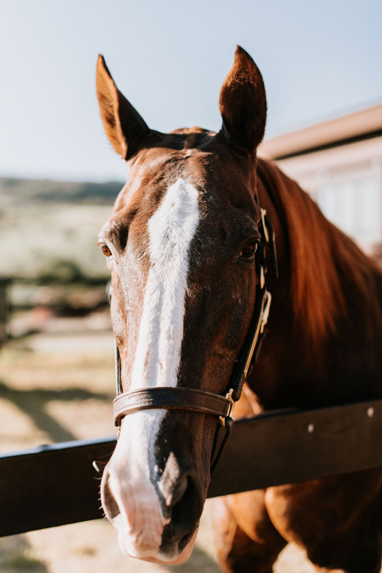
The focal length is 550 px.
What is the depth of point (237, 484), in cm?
90.8
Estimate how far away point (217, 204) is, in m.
0.811
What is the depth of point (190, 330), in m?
0.727
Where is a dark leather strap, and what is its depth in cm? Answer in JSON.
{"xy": [169, 401], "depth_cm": 67.7}
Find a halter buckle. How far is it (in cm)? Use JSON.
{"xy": [266, 312], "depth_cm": 89.8}
